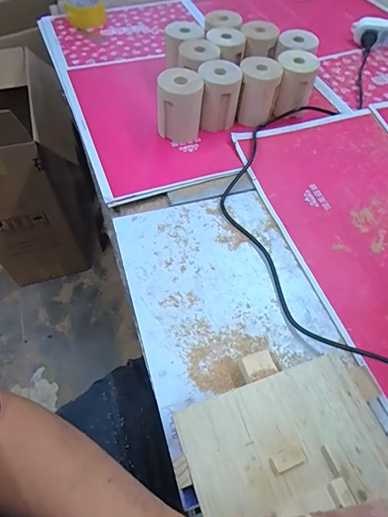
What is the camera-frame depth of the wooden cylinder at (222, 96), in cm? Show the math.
Edge pixels: (220, 59), (222, 130)
Actual span across the view ≈ 13.4 cm
Apparent span = √((222 − 220)² + (130 − 59)²) = 71 px
Focal length ≈ 350 px
Depth = focal length × actual span ÷ apparent span = 350 × 13.4 ÷ 71 = 66.1 cm
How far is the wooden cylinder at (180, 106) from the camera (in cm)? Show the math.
Edge pixels: (180, 67), (180, 144)
Actual span across the view ≈ 14.0 cm
Apparent span = 144 − 67 = 77 px
Depth = focal length × actual span ÷ apparent span = 350 × 14.0 ÷ 77 = 63.6 cm
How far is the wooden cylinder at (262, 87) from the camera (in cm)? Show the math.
Edge pixels: (258, 56), (254, 127)
Actual span across the view ≈ 13.8 cm
Apparent span = √((258 − 254)² + (127 − 56)²) = 71 px
Depth = focal length × actual span ÷ apparent span = 350 × 13.8 ÷ 71 = 68.0 cm
